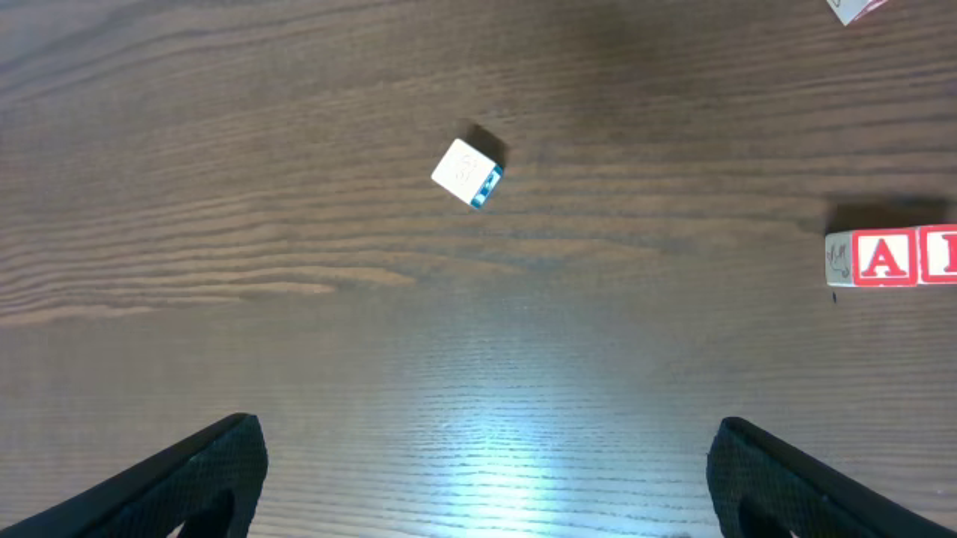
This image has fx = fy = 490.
**Hit the cube near 869,254 sideways toward the nearest side edge of the frame. Which way is that, right or left?**
right

**Asked to hand over the right-hand one of the two as seen in the picture, which would you give, the block near 467,172 or the cube near 869,254?**
the cube

